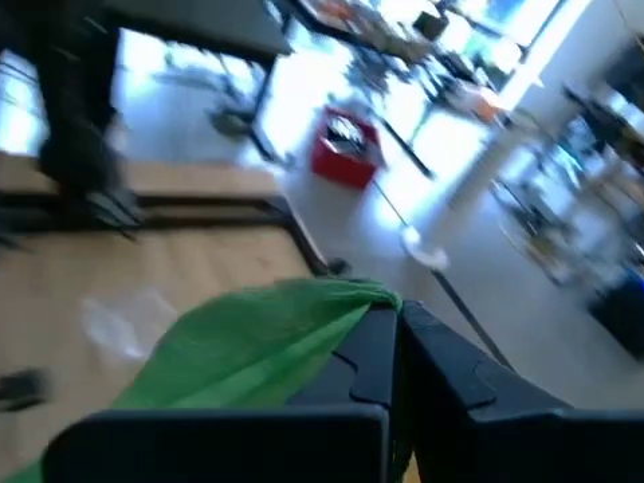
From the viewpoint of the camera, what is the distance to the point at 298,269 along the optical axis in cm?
81.1

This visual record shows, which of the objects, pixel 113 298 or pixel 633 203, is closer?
pixel 113 298

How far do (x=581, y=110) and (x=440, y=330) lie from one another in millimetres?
3631

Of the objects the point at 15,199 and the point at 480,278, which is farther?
the point at 480,278

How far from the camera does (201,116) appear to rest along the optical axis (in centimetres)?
268.5

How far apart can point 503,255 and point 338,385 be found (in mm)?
3214

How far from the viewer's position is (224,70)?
10.131 feet

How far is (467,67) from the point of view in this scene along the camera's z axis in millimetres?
2873

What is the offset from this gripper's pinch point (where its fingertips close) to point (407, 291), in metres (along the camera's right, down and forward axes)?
(0.443, 0.252, 2.192)

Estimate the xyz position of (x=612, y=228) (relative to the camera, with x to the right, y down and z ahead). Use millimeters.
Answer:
(2122, -93, 2984)

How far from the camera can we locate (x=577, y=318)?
110.01 inches

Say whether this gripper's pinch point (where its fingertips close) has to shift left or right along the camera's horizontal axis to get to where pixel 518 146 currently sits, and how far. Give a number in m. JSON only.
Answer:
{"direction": "right", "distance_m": 0.945}

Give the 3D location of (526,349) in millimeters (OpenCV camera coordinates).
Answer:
(1160, 612, 2356)

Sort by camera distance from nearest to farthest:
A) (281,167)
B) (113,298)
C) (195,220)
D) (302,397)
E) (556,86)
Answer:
(302,397), (113,298), (195,220), (281,167), (556,86)

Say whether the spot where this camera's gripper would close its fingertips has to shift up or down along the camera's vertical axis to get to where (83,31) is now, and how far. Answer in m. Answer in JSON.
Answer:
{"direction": "up", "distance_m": 0.239}

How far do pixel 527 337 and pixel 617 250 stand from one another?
3.784 feet

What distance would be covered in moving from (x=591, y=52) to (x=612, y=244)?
1.370 meters

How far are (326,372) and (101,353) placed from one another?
0.576m

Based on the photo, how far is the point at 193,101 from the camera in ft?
9.092

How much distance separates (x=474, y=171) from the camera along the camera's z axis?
7.087ft

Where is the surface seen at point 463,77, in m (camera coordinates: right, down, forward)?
(0.974, -1.129, 2.897)

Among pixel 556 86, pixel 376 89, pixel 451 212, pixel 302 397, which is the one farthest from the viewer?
pixel 376 89

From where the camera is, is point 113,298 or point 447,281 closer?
point 113,298

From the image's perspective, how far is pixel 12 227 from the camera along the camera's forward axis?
2.078 feet

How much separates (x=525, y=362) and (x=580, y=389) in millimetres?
365

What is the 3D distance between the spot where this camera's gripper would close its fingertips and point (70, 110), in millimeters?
555

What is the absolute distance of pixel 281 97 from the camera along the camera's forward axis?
3.237 meters
